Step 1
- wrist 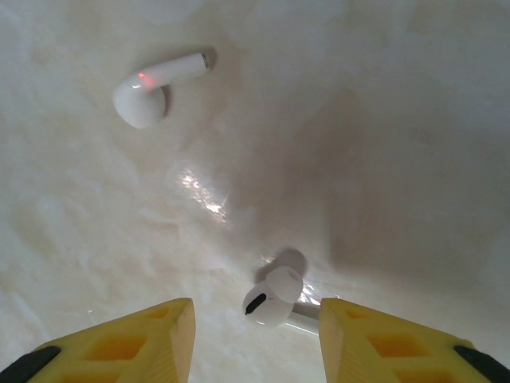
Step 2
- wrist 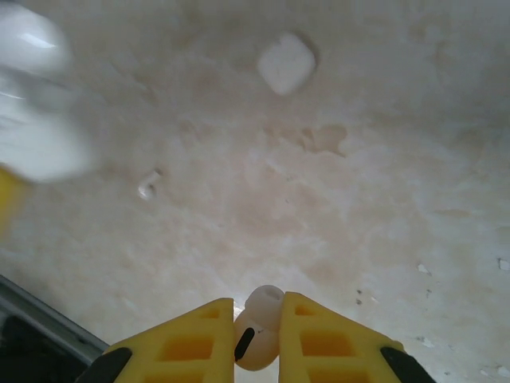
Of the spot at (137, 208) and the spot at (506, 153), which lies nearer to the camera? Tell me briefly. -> That would be the spot at (506, 153).
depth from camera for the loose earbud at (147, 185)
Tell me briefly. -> The depth is 34.3 cm.
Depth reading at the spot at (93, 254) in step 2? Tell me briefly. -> The spot at (93, 254) in step 2 sits about 37.6 cm away.
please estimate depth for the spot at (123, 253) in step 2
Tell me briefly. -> 35.7 cm, roughly.
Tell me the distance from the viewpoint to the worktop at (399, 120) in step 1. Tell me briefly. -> That's 8.9 cm.
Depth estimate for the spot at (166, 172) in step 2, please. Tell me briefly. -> Looks like 33.8 cm.
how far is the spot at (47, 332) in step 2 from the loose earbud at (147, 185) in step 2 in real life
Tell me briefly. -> ~24.8 cm
